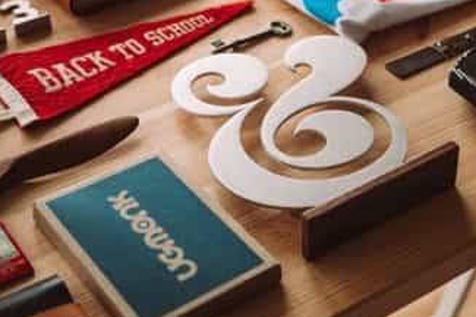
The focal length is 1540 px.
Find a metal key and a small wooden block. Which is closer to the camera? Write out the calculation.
Metal key: pixel (251, 38), depth ≈ 133.4 cm
Small wooden block: pixel (378, 200), depth ≈ 113.9 cm
Comparison: 113.9 < 133.4
Answer: small wooden block
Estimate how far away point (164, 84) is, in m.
1.28
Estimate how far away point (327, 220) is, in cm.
111.5
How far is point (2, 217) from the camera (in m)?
1.16
